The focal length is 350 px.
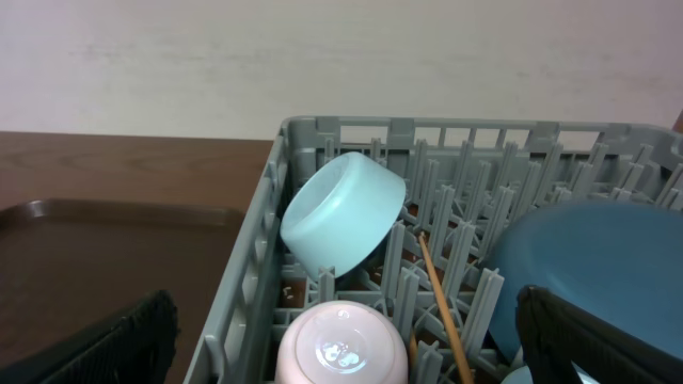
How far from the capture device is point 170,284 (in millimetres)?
320

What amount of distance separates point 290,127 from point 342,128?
68 millimetres

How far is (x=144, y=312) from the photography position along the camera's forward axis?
0.080 m

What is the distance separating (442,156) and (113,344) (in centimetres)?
42.8

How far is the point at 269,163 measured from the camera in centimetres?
32.1

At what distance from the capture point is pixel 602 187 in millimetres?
459

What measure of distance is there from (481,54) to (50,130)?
2.497 ft

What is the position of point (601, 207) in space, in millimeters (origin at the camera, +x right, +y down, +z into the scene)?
(200, 13, 261)

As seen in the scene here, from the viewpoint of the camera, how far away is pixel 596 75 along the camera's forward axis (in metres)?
0.549

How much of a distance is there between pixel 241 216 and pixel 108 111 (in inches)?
15.38

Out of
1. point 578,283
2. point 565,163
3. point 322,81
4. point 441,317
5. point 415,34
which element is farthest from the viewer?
point 322,81

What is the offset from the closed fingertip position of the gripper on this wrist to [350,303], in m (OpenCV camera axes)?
(0.006, 0.022, 0.078)

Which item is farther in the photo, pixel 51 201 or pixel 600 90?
pixel 600 90

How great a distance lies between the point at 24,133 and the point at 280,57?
1.615ft

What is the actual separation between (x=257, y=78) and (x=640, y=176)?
56.2cm

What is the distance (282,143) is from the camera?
14.34 inches

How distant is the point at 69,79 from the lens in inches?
22.76

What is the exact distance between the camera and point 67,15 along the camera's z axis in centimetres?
53.0

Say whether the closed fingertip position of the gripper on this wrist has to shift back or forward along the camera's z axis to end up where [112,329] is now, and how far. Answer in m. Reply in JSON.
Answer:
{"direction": "back", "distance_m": 0.025}

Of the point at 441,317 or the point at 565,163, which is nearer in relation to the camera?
the point at 441,317

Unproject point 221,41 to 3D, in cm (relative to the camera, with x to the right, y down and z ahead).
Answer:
(-18.4, -23.5, 54.1)

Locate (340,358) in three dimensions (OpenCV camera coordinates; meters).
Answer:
(0.001, 0.071, 0.146)

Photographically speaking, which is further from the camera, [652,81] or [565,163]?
[652,81]

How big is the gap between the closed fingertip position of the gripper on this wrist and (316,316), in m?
0.075

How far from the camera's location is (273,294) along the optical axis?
284 mm

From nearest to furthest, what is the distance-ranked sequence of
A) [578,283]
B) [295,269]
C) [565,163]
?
[578,283] → [295,269] → [565,163]

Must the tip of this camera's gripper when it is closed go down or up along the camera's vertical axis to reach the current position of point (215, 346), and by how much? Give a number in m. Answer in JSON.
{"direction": "down", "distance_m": 0.039}
